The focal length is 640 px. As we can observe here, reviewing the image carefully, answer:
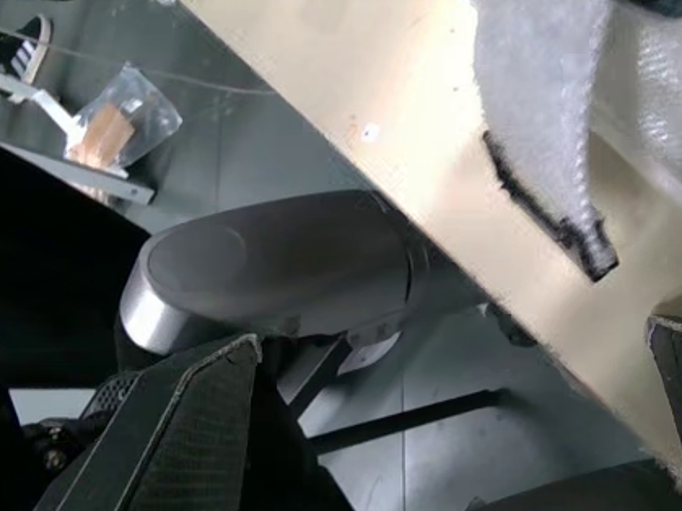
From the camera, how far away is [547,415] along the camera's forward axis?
844mm

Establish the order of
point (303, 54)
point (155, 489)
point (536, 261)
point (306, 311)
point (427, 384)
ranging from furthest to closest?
point (427, 384), point (306, 311), point (303, 54), point (536, 261), point (155, 489)

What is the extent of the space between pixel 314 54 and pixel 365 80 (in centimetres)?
2.2

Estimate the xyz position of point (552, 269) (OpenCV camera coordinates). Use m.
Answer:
(0.040, 0.003, 0.115)

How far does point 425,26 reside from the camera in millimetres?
156

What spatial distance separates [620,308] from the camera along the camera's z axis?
103mm

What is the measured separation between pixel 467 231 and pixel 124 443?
0.084 metres

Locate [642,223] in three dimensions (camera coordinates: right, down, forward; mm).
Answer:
(52, -6, 103)

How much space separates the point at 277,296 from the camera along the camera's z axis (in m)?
0.373

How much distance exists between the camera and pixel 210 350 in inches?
3.69

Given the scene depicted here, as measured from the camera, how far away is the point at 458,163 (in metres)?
0.140

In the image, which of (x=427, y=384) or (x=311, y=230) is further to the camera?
(x=427, y=384)

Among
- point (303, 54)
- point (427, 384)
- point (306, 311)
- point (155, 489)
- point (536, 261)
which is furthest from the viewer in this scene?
point (427, 384)

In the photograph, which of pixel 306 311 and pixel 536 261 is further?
pixel 306 311

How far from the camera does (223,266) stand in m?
0.374

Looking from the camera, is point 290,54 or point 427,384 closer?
point 290,54

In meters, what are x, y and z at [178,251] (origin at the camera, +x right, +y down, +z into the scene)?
(-0.093, -0.002, 0.378)

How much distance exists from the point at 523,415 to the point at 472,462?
0.351ft

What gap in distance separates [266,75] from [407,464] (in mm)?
873

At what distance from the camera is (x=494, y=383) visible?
2.962 feet

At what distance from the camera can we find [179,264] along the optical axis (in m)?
0.372

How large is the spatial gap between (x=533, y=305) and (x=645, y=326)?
0.078ft

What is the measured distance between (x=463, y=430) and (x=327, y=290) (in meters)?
0.616
